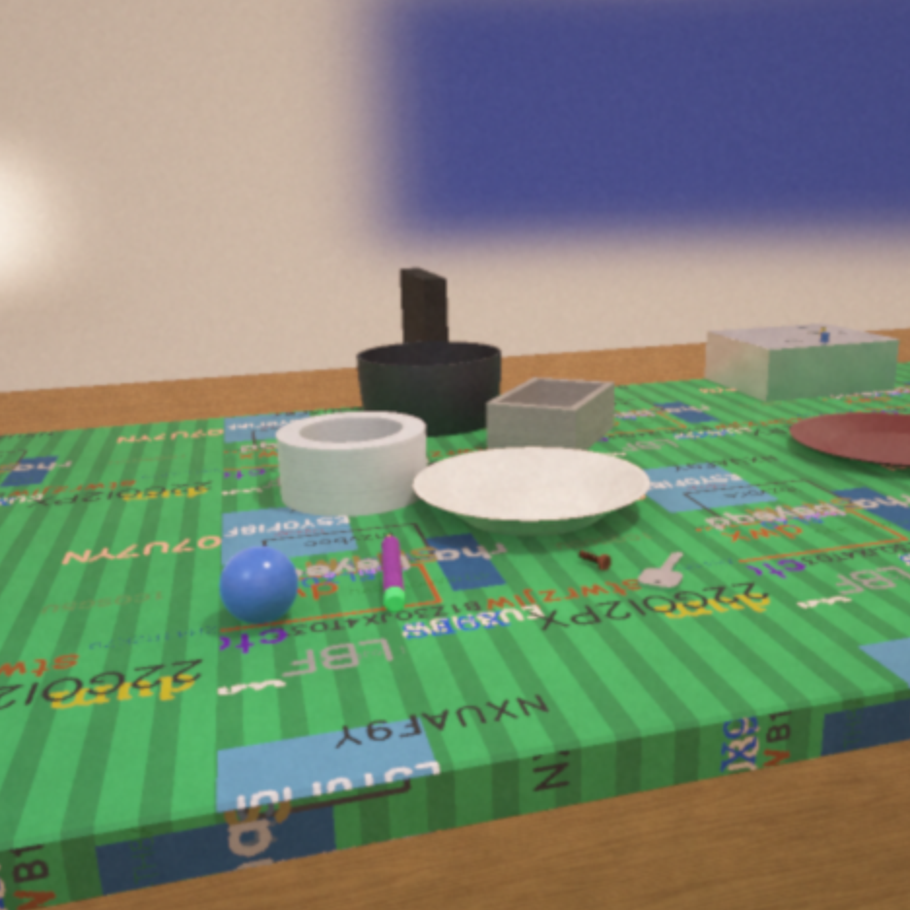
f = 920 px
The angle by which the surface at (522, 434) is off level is 90°.
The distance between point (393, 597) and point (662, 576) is 15.0 centimetres.
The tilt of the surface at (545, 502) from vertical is 90°.
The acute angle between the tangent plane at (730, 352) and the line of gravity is 0°.
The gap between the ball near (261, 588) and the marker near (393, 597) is 4.5 centimetres.
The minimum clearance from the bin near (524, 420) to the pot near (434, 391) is 2.6 centimetres.
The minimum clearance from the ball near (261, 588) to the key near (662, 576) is 18.5 centimetres.
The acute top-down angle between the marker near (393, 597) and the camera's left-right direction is 85°.
